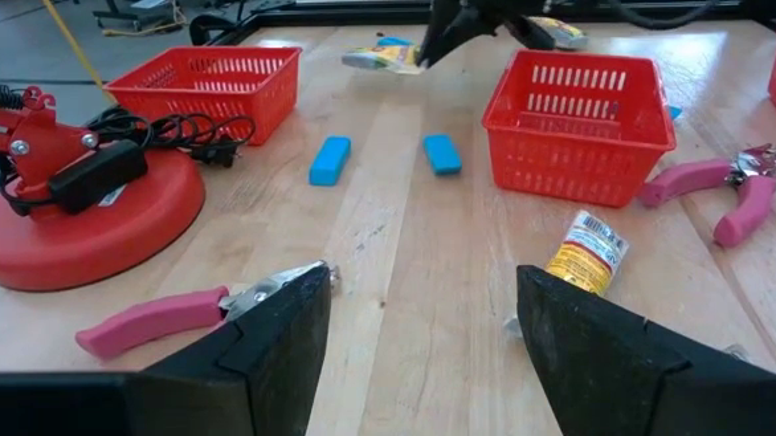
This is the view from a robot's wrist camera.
Q1. What's the distance from my viewpoint to the basket @ column 576, row 117 (mm)?
A1. 388 millimetres.

Q2. I need to line up with the pink-handled metal pliers @ column 752, row 170. How far sideways (mm)?
A2. 247 millimetres to the right.

Q3. Along the viewing direction, how far away is the pink-handled metal pliers @ column 752, row 170 (mm)?
A3. 294 millimetres.

Q4. Which way should I jog the tool to line it up with the basket @ column 576, row 117, left or right?
A4. Right.

